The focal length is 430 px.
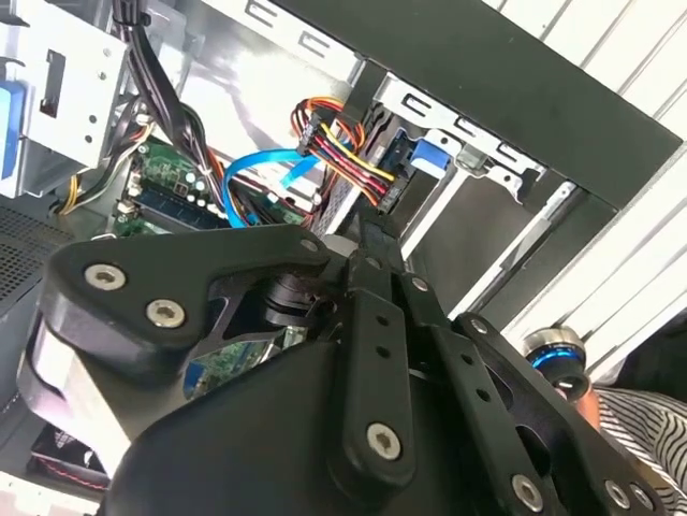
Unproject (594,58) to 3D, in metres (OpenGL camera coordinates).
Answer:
(0.193, 0.150, -0.321)

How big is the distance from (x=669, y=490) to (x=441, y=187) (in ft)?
2.54

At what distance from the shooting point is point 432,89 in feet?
0.54

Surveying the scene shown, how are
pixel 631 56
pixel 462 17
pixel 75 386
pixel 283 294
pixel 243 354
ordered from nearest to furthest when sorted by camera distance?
pixel 75 386
pixel 283 294
pixel 462 17
pixel 631 56
pixel 243 354

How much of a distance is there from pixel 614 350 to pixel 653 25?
323 mm

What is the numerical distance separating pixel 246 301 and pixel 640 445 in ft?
2.91

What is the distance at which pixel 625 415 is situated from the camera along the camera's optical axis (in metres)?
0.76

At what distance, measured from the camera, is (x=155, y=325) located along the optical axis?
0.221 ft

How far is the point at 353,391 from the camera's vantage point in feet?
0.23

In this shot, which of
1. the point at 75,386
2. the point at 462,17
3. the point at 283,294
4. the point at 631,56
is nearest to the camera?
the point at 75,386

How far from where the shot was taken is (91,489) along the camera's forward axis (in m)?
0.34

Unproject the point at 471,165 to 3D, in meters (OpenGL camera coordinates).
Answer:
(0.062, 0.043, -0.202)

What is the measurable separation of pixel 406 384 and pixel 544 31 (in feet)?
1.09

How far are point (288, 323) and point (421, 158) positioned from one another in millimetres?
114

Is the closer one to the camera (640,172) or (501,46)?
(501,46)

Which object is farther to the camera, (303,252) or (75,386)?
(303,252)

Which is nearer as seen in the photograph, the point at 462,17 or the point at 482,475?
the point at 482,475

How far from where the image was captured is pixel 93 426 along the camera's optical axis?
6.5 cm

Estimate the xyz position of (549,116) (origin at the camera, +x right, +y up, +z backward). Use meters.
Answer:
(0.083, 0.055, -0.168)

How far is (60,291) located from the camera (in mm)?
64

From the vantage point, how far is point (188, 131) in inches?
10.62

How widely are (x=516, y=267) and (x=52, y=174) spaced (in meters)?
0.25

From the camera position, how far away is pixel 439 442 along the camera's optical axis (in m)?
0.08
